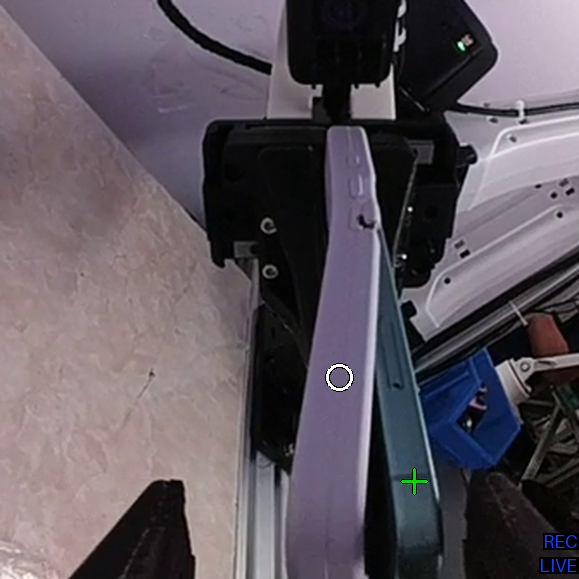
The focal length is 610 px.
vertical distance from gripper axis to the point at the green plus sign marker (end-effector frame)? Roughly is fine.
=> Up 11mm.
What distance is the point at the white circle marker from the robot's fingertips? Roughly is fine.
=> 22mm.
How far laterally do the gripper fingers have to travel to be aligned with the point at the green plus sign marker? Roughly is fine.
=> Right 13mm.
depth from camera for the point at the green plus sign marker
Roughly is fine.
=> 86mm.
